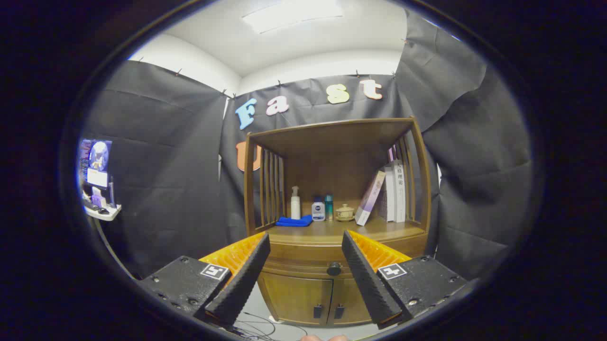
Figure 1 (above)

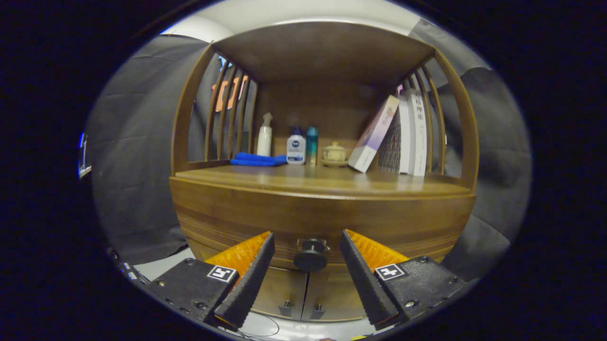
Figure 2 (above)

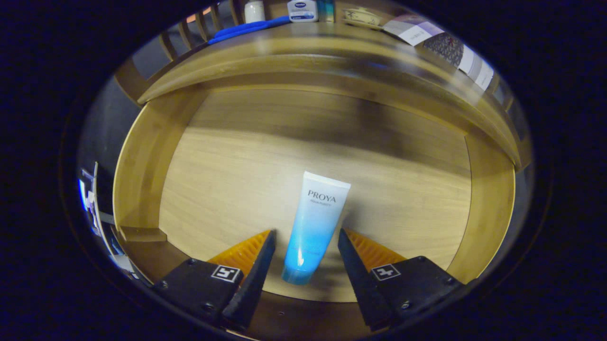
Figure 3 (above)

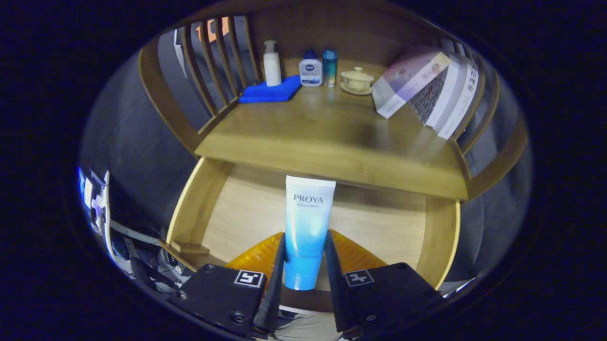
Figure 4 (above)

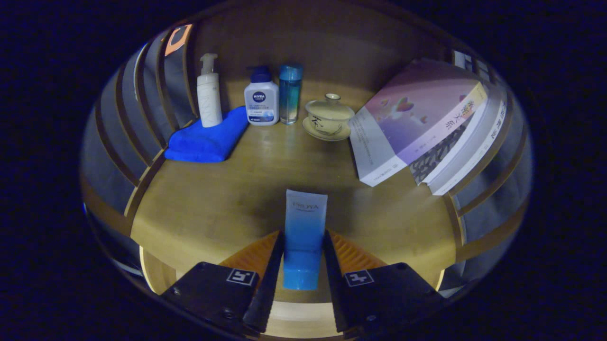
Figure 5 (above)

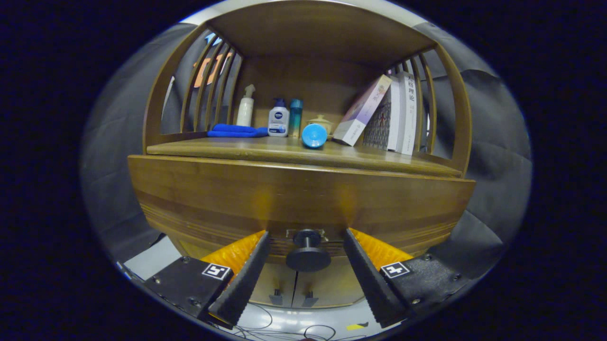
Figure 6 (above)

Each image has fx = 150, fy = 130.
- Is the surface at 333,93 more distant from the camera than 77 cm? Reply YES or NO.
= NO.
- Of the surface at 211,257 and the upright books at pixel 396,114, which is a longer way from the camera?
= upright books at pixel 396,114
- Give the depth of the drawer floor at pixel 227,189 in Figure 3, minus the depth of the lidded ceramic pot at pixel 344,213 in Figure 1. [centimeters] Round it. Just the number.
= -46
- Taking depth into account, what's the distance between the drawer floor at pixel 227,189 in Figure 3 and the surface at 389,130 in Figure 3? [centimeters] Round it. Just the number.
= 22
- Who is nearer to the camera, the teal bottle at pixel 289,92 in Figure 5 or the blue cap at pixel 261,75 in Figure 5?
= blue cap
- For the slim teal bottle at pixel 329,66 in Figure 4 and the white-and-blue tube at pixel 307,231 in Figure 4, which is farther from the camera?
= slim teal bottle
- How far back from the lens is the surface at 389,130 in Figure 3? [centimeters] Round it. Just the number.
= 17
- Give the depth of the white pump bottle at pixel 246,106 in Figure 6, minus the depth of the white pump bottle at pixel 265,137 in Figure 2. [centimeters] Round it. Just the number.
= -8
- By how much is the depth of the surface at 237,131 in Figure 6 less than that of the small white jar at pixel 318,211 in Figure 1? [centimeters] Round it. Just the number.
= 35
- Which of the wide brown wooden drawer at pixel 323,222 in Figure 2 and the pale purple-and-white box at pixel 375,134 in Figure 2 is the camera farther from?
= pale purple-and-white box
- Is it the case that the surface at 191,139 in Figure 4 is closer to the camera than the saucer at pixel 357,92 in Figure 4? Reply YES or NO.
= YES.
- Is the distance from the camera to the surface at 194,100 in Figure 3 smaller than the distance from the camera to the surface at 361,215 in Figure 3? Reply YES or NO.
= NO.
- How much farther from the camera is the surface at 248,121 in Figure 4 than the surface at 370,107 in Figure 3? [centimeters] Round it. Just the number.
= 10
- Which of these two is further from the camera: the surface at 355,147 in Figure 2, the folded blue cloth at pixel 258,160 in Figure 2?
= surface at 355,147 in Figure 2
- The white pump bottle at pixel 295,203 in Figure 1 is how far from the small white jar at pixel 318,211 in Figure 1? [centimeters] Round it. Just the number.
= 12
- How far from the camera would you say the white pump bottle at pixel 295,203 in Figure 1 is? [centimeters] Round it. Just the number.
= 70
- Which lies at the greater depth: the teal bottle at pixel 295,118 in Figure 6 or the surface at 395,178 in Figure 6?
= teal bottle at pixel 295,118 in Figure 6
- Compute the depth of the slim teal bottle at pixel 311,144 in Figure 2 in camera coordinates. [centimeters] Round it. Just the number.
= 48
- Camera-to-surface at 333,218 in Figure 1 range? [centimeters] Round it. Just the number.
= 69
